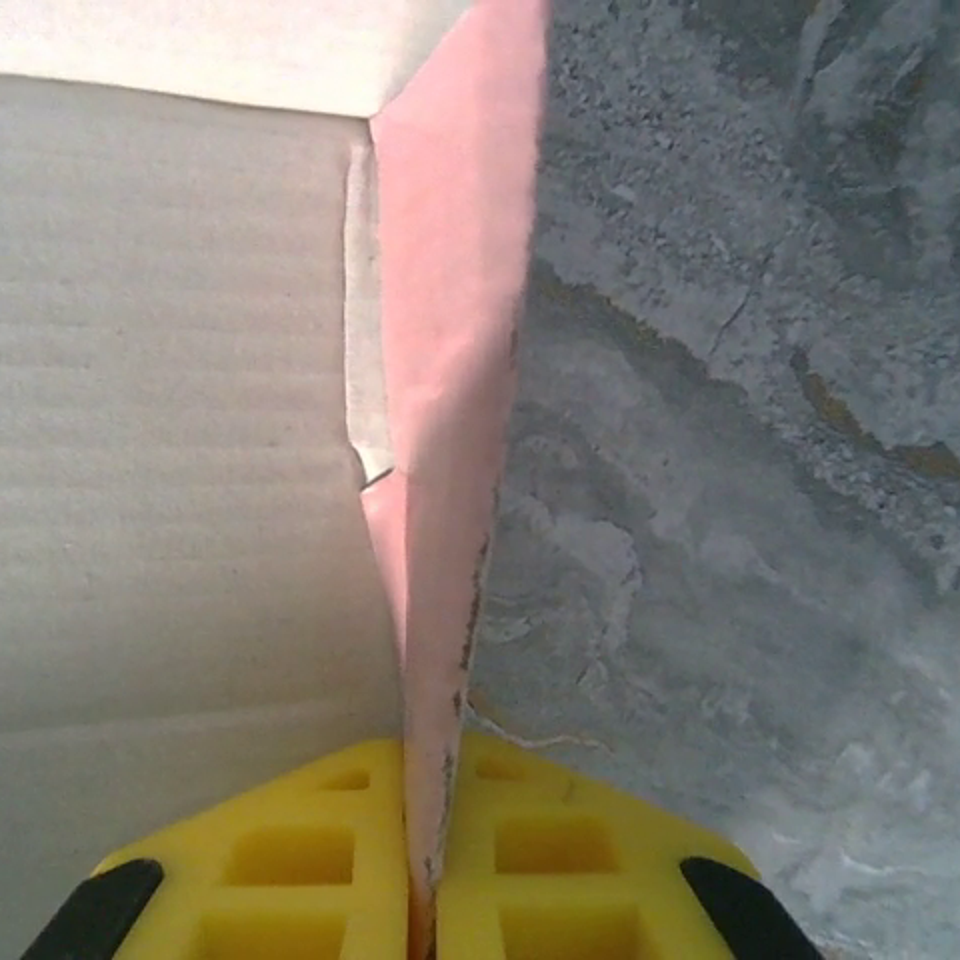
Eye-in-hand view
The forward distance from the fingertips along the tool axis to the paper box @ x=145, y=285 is 2.4 cm.
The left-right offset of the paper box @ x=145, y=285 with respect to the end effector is 3.3 cm to the left.
